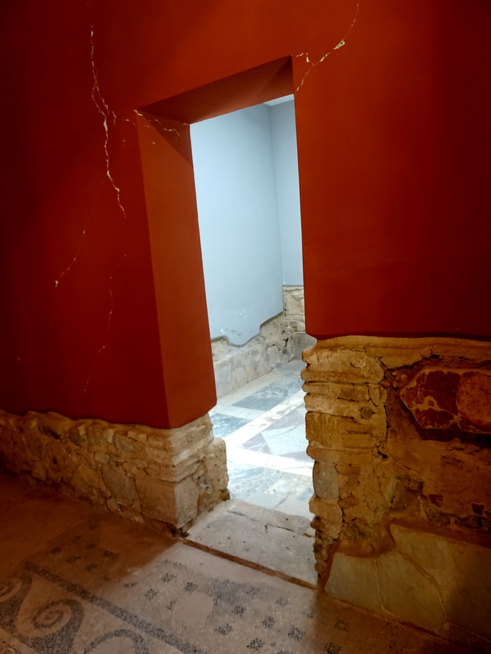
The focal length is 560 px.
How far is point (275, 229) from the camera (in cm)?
322.8
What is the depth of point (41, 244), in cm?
160.7
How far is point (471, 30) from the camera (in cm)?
102.8
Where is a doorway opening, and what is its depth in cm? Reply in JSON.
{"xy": [256, 298], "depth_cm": 301.6}
